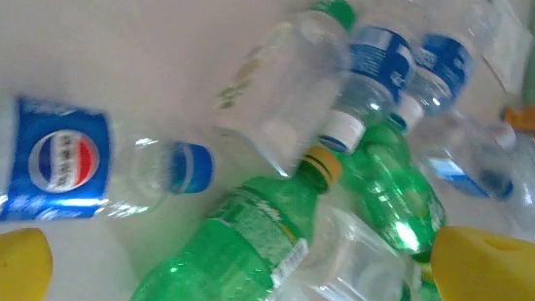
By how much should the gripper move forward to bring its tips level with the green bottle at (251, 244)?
9.3 cm
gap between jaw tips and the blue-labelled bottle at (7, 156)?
11.2 cm
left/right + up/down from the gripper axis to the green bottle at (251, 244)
0.8 cm right, then 9.4 cm down
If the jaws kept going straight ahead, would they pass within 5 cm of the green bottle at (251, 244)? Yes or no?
no
